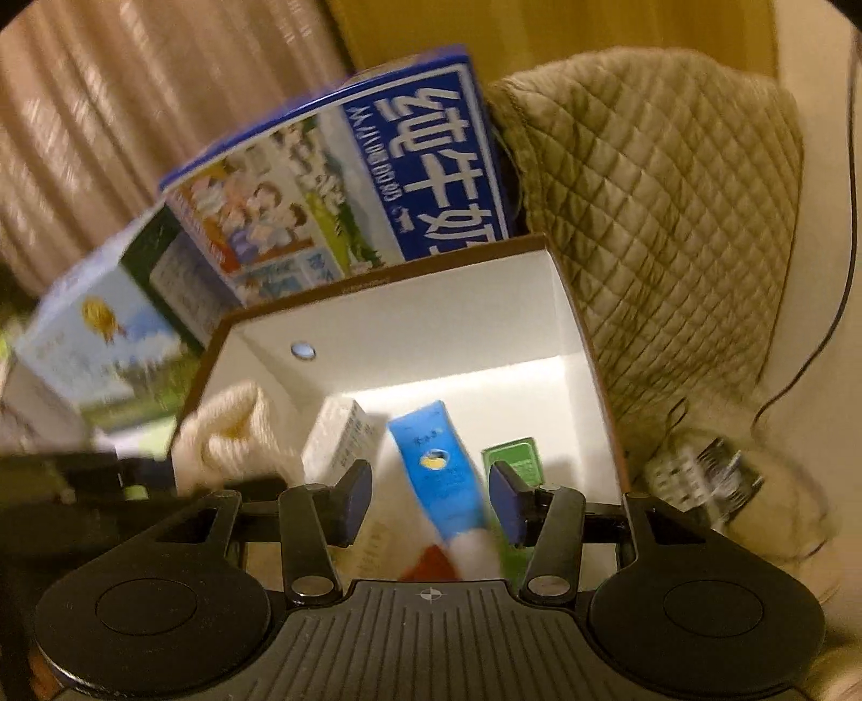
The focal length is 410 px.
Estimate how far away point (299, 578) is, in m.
0.059
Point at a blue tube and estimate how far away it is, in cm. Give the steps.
Pixel: (439, 475)
Edge pixels: (412, 487), (470, 461)
Apparent size = sqrt((470 - 412)^2 + (487 - 461)^2) = 64 px
Real size: about 4.4 cm
Depth = focal length * real size / apparent size = 410 * 4.4 / 64 = 28.2 cm
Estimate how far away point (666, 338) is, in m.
0.457
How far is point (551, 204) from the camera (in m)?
0.331
